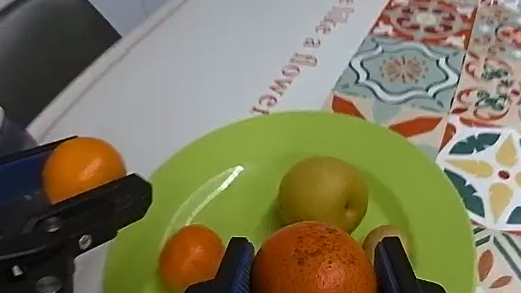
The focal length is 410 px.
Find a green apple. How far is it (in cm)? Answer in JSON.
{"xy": [321, 188], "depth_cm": 21.7}
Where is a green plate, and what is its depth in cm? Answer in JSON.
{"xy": [220, 182], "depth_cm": 27.8}
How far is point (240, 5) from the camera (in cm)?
48.4
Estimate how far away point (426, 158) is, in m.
0.254
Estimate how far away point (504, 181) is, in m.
0.258
